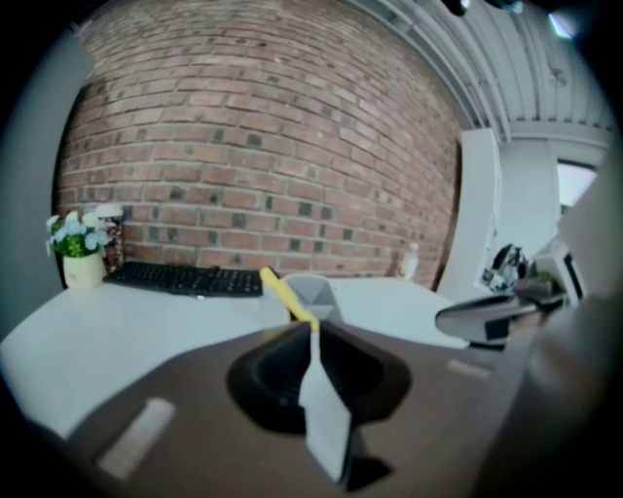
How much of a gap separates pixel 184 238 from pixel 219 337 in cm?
30.3

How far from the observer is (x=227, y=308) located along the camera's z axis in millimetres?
260

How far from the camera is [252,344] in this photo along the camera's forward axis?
0.065 m

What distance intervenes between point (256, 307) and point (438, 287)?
4.093 feet

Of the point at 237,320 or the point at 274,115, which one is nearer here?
the point at 237,320

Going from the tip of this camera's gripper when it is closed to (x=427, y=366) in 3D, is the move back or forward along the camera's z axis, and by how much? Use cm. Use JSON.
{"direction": "back", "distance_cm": 7.4}

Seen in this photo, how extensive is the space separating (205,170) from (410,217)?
32.99 inches

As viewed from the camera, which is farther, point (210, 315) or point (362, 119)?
point (362, 119)

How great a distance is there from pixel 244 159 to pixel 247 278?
0.321 m

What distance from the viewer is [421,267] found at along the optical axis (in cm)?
80.6

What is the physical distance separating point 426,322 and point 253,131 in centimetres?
70.5

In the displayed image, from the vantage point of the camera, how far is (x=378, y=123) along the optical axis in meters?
0.453

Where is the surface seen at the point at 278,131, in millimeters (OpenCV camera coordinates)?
(-98, -341, 350)

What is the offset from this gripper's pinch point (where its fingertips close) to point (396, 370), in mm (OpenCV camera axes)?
(22, -10, -71)

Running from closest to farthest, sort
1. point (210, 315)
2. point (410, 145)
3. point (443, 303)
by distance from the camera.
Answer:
point (210, 315)
point (443, 303)
point (410, 145)

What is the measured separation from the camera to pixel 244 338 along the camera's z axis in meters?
0.072

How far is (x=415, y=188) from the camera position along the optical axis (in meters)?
0.614

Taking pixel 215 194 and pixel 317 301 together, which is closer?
pixel 317 301

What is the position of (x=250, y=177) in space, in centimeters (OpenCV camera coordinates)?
(-17.0, -19.8, 36.0)

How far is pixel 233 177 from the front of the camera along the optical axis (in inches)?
13.49

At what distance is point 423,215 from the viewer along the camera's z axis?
69.0 cm

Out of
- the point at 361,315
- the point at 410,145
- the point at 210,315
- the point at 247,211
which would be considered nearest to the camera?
the point at 210,315

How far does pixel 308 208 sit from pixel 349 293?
29.4cm

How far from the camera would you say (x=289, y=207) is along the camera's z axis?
1.386 ft

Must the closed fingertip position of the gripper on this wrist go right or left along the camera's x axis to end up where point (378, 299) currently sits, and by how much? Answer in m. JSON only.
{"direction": "right", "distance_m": 0.194}

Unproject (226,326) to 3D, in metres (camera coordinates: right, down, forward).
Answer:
(-0.151, 0.134, 0.217)

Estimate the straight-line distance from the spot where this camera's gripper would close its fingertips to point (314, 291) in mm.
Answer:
179
